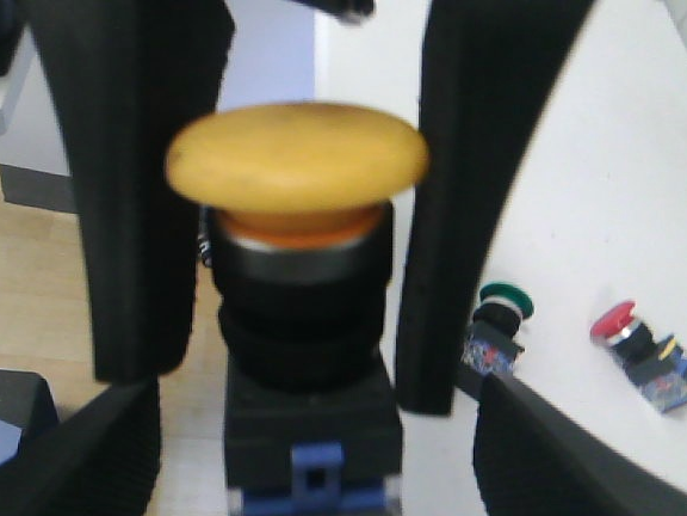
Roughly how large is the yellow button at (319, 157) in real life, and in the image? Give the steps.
Actual size ≈ 3.9 cm
Endpoints: (167, 164), (428, 153)
Apparent size = √((428 - 167)² + (164 - 153)²) = 261 px
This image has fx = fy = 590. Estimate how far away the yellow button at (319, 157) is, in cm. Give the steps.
Distance = focal length · actual size / apparent size = 590 · 3.9 / 261 = 8.8 cm
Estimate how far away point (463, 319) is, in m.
0.10
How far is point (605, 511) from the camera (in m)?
0.07
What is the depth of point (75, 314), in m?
1.07
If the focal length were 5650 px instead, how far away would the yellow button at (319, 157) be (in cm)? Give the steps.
Distance = focal length · actual size / apparent size = 5650 · 3.9 / 261 = 84.4 cm
